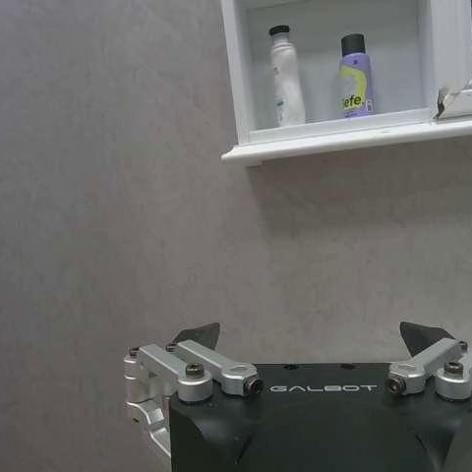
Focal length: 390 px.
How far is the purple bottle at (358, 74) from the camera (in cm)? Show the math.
Real span ≈ 4.2 cm
Edges: (341, 76), (370, 74)
Apparent span = √((370 - 341)² + (76 - 74)²) = 29 px
Depth = focal length × real span / apparent span = 390 × 4.2 / 29 = 56.5 cm
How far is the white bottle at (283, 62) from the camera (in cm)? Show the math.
Real span ≈ 14.3 cm
Edges: (278, 25), (292, 124)
Apparent span = √((292 - 278)² + (124 - 25)²) = 100 px
Depth = focal length × real span / apparent span = 390 × 14.3 / 100 = 55.8 cm
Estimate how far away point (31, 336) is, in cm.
78.1
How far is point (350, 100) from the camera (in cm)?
55.9
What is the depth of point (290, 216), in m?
0.665
